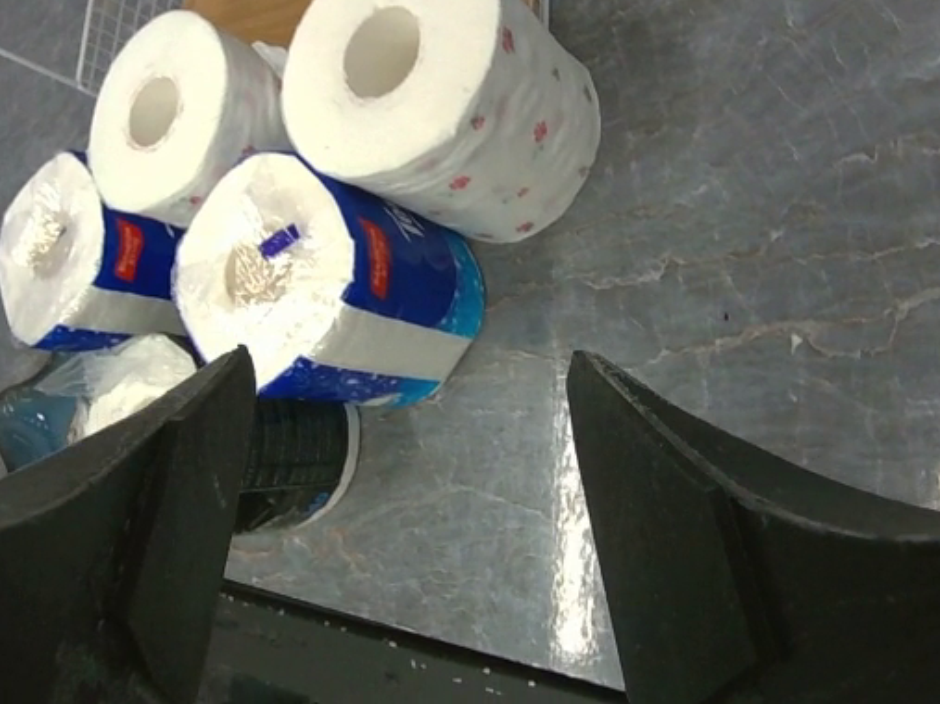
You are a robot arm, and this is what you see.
The arm's lateral step to align the jaws with the blue-white roll is 4 centimetres left.
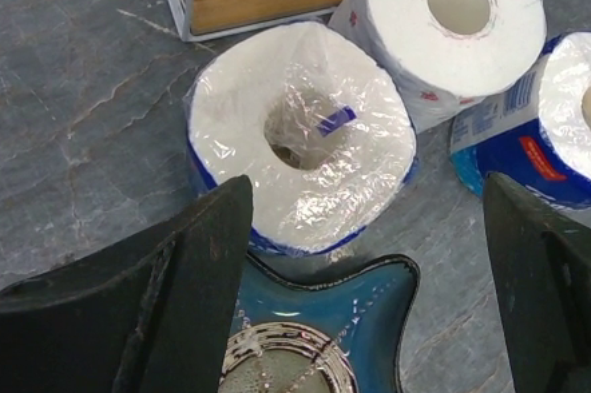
The arm's lateral step to align the jaws with the plain white roll is 5 centimetres right.
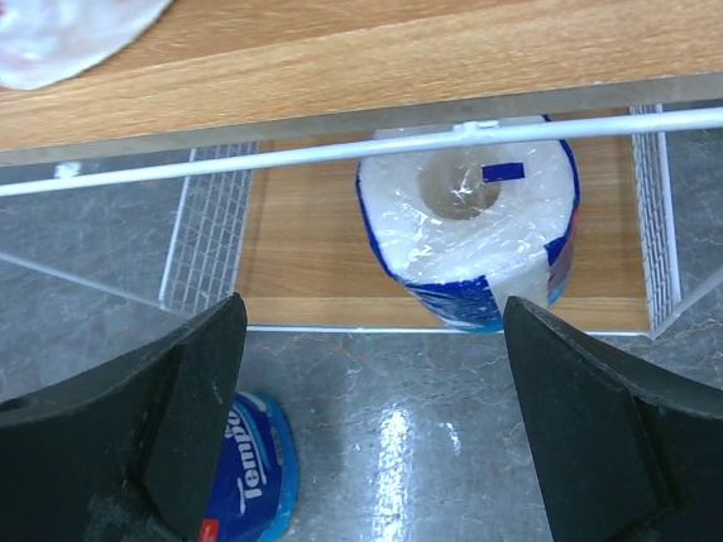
The arm's lateral step to align the jaws with the blue-wrapped roll is 4 centimetres right.
